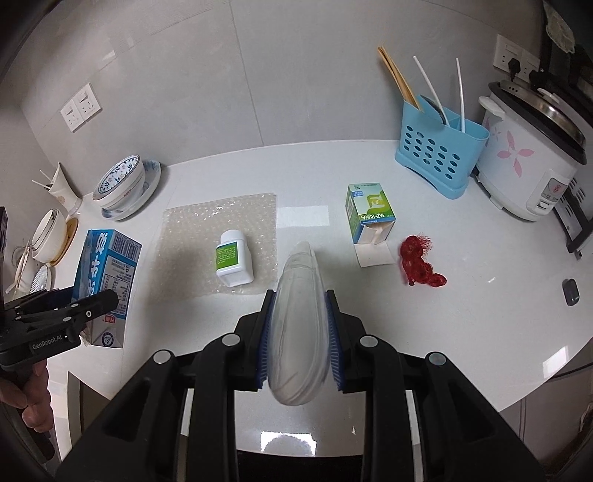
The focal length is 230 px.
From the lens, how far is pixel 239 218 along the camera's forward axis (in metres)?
0.367

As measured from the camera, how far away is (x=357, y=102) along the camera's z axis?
1.268 ft

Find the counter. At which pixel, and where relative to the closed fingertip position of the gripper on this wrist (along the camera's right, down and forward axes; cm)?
(445, 334), offset (17.9, 8.0, 10.1)

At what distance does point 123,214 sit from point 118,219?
3.1cm

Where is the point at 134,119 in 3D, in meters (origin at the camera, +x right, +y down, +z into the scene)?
(-0.396, -0.288, 0.372)

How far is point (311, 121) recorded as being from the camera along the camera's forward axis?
0.431 m

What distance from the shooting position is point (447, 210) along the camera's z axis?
1.103 ft

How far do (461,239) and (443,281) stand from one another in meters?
0.104

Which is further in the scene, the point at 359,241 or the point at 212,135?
the point at 212,135

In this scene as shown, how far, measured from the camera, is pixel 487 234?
29.9 cm

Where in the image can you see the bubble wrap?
(222, 230)

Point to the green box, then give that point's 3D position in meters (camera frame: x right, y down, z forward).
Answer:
[369, 215], at (0.086, -0.034, 0.284)

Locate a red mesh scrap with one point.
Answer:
[421, 265]

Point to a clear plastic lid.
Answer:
(298,323)

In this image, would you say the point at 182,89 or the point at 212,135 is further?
the point at 212,135

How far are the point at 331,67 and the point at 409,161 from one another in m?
0.231

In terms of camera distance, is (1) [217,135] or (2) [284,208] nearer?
(2) [284,208]

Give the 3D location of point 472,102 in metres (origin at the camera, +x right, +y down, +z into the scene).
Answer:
(0.378, -0.309, 0.330)

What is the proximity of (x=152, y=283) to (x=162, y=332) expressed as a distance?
90mm

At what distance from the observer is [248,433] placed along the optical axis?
190 millimetres

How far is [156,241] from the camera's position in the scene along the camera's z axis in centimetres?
36.4

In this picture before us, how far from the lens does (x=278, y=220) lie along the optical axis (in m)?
0.358
